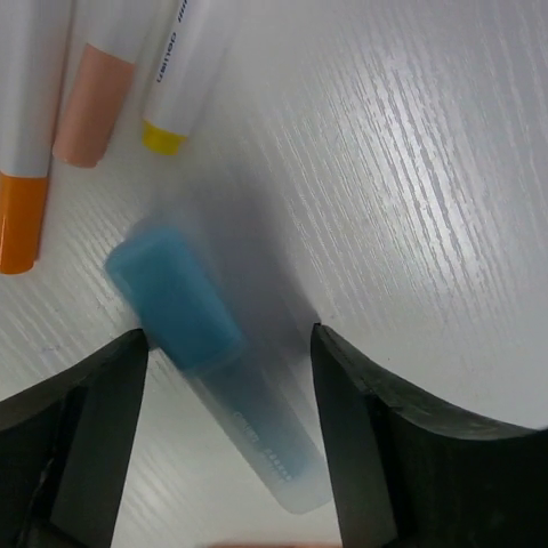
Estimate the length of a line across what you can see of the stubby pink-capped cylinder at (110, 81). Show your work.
Physical span ≈ 1.4 cm
Endpoints: (78, 71), (129, 87)
Apparent span = √((129 - 78)² + (87 - 71)²) = 53 px
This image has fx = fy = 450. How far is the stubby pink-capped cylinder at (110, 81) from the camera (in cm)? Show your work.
Depth = focal length × physical span / apparent span = 450 × 1.4 / 53 = 11.9 cm
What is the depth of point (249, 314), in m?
0.15
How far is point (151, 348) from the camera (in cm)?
15.2
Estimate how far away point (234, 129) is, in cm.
12.5
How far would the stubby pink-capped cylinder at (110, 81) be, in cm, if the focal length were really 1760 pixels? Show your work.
Depth = focal length × physical span / apparent span = 1760 × 1.4 / 53 = 46.5 cm
